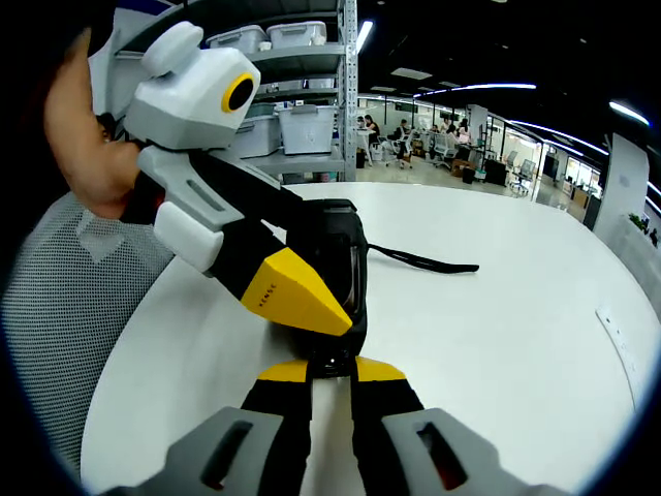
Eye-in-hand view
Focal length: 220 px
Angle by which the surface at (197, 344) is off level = 0 degrees
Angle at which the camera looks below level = 33 degrees
